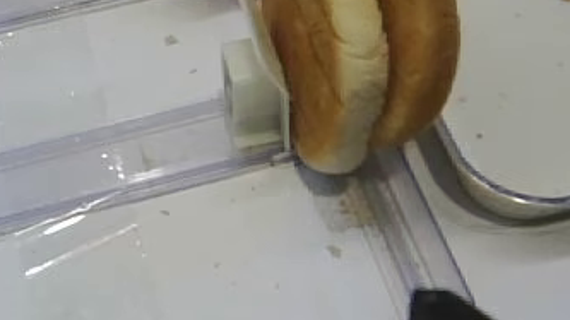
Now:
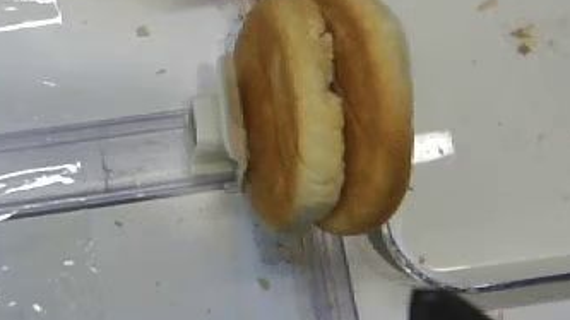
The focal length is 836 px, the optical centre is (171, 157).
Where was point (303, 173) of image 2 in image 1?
[343, 51]
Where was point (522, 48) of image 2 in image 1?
out of view
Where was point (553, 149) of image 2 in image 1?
out of view
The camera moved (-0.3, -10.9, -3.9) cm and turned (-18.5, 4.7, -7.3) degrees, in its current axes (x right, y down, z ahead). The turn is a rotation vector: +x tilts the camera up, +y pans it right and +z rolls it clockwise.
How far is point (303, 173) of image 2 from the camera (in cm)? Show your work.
Same point in image 1: (343, 51)
Lens distortion: small
Without the rotation = (343, 51) rotated by (18.5, -4.7, 7.3) degrees = (316, -220)
Parallax in y = -220 − 173 = -393 px
Pixels from centre = -220 − 157 = -377 px
Depth = (focal length × move down − pixels from centre × move ahead) ÷ parallax = (836 × (-10.9) − (-377) × (-3.9)) ÷ (-393) = (-9112.4 − 1470.3) ÷ (-393) = -10582.7 ÷ (-393) = 26.9 cm
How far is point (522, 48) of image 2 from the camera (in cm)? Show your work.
Same point in image 1: out of view, so can't triangulate
Depth by eye ≈ 36.5 cm
